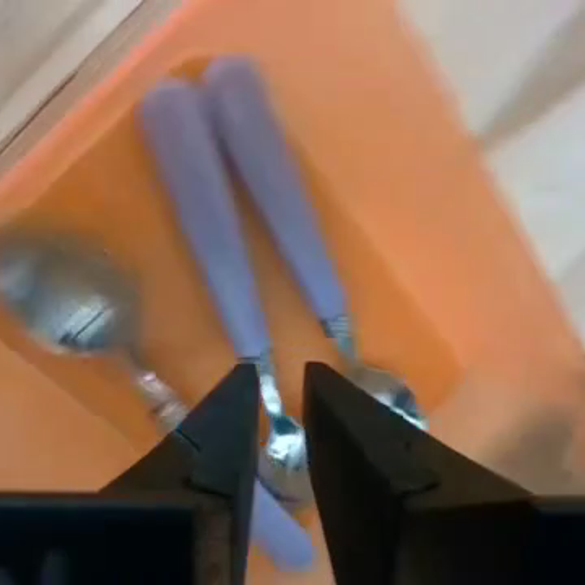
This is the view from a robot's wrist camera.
To center the silver spoon near [59, 285] on the gripper's axis, what sideways and vertical motion is required? Just 2.3 in to the left and 0.4 in up.
What vertical jog, in the end effector's frame, puts the fingertips in line with the handle near [236, 90]? 2.3 in up relative to the gripper axis.
Would lining up on the handle near [236, 90] mean heading right? No
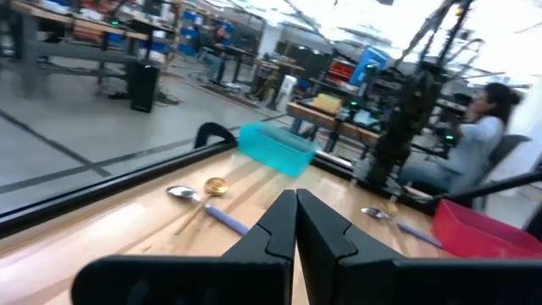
To center the lilac handle near [217, 215] on the gripper's axis, what sideways and vertical motion is required? Just 3.7 in to the left and 6.7 in down.
Would lining up on the gold spoon near [215, 185] mean heading right? No
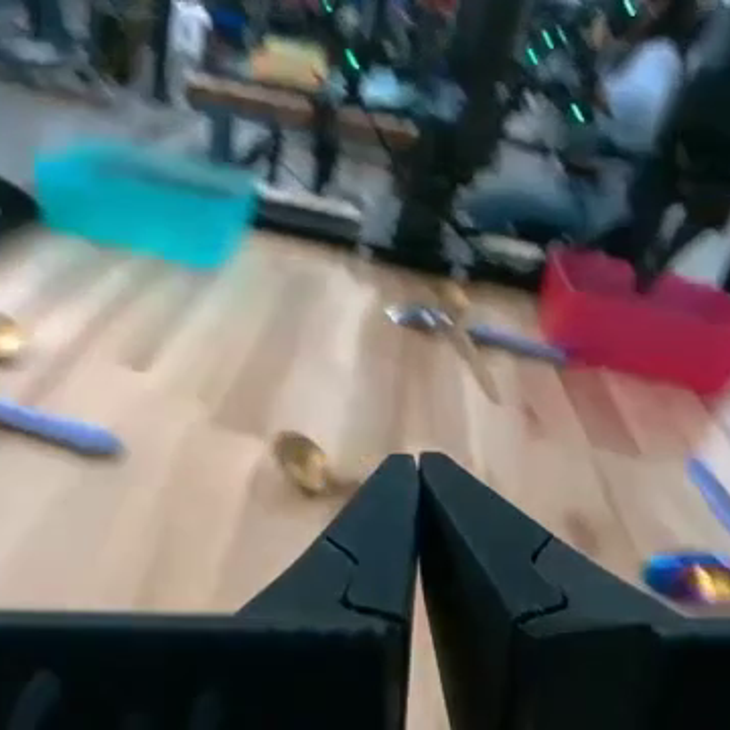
Would lining up on the lilac handle near [63, 432] mean heading right? No
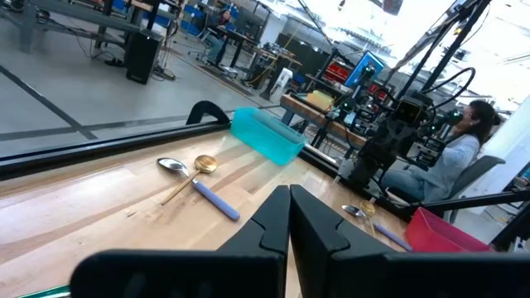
Would lining up on the lilac handle near [203, 189] mean heading right? No
